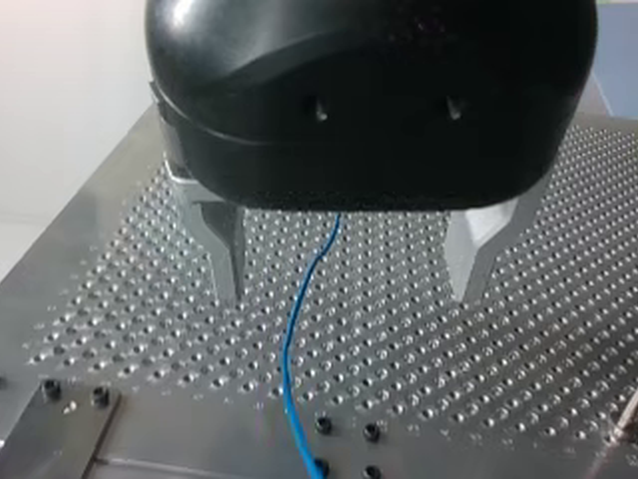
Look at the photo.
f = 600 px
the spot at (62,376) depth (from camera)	15 inches
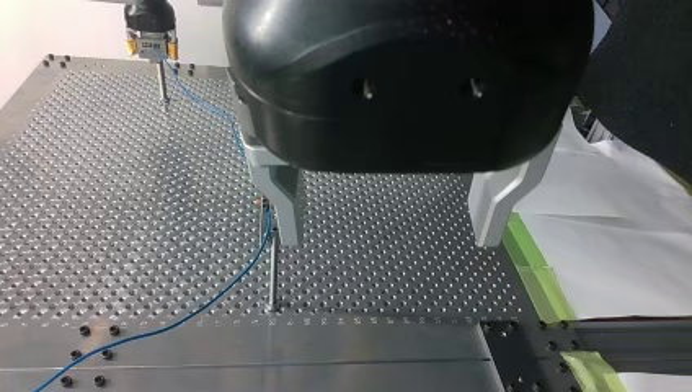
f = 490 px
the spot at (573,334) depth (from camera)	24 inches
